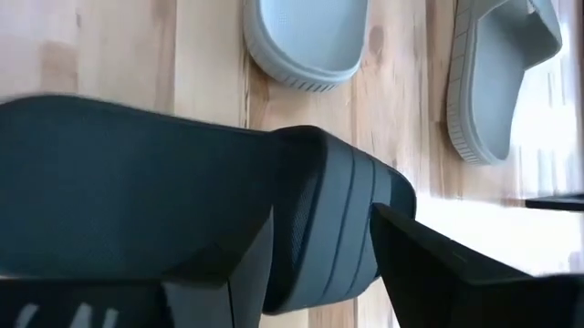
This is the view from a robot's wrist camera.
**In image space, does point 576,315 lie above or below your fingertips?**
below

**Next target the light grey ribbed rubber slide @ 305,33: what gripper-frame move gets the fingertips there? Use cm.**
0.6 centimetres left; 6.9 centimetres up; 11.2 centimetres forward

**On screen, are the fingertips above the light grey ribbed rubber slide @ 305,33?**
no

